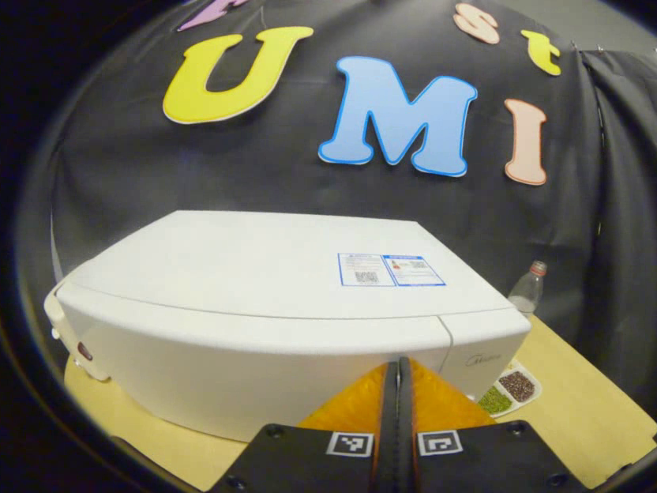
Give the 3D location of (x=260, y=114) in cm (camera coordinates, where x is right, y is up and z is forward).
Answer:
(-16.2, 30.8, 45.6)

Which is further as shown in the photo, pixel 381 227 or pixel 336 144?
pixel 336 144

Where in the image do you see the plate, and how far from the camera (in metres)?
(511, 389), 0.294 metres

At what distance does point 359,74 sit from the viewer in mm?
439

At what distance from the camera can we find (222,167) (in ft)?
1.585

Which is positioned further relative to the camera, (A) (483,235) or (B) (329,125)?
(A) (483,235)

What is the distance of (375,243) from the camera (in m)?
0.283

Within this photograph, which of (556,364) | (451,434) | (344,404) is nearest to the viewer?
(451,434)

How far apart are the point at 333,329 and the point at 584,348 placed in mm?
1024

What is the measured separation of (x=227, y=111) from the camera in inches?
16.98

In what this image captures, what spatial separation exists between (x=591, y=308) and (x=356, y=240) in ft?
3.038

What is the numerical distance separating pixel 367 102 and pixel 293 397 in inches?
22.72

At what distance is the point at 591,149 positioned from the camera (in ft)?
1.468

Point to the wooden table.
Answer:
(582, 404)

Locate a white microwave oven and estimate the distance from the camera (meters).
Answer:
[266, 310], 0.161 meters

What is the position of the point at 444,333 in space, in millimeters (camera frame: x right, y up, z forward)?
(72, -65, 141)

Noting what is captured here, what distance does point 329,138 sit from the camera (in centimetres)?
48.7

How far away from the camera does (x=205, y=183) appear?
490 millimetres

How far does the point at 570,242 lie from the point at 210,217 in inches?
37.96

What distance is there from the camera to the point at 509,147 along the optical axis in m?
0.495
